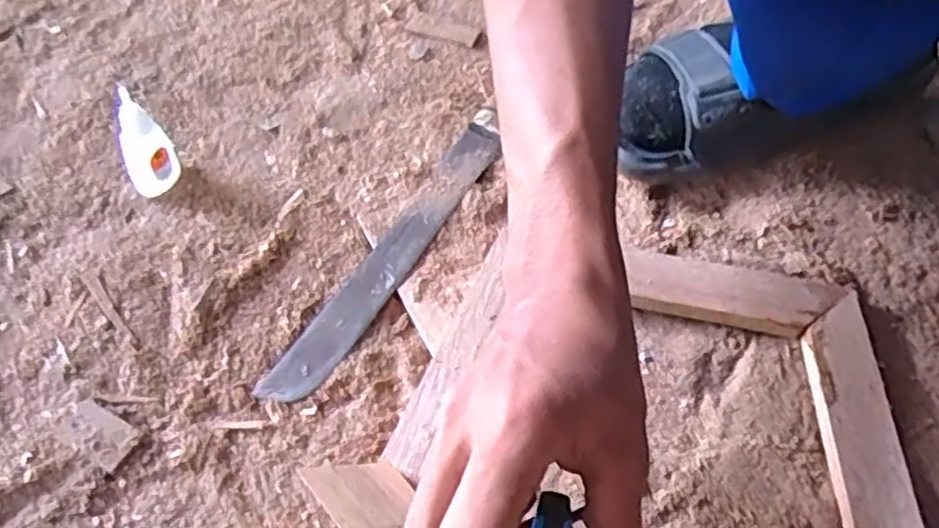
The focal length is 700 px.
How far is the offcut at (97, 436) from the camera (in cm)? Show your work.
Edges: (72, 409), (126, 456)
Real span: about 3.8 cm
Span in the image = sqrt((126 - 72)^2 + (456 - 409)^2) = 72 px
Distance = focal length * real span / span in the image = 700 * 3.8 / 72 = 36.9 cm
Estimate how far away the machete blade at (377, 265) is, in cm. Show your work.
Edges: (496, 132), (276, 401)
Real span: about 22.0 cm
Span in the image = sqrt((496 - 276)^2 + (401 - 132)^2) = 348 px
Distance = focal length * real span / span in the image = 700 * 22.0 / 348 = 44.3 cm
